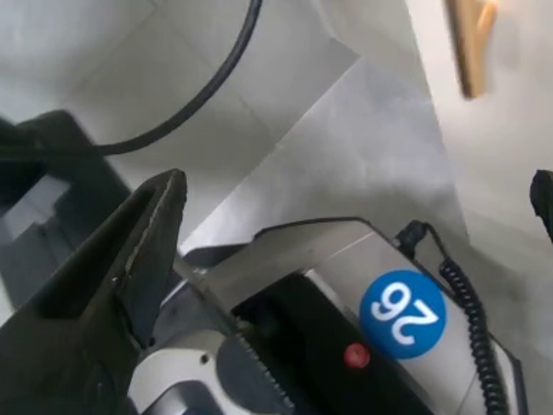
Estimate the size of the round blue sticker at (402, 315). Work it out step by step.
Real size ≈ 13.3 cm
Endpoints: (402, 271), (402, 359)
Apparent size = 359 - 271 = 88 px
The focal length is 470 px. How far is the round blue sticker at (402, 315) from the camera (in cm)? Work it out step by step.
Distance from the camera = focal length × real size / apparent size = 470 × 13.3 / 88 = 71.0 cm
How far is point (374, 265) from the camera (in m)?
0.78
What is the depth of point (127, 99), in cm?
70.6
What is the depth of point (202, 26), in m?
0.71
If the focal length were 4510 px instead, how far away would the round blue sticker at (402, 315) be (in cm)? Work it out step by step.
Distance from the camera = focal length × real size / apparent size = 4510 × 13.3 / 88 = 681.6 cm
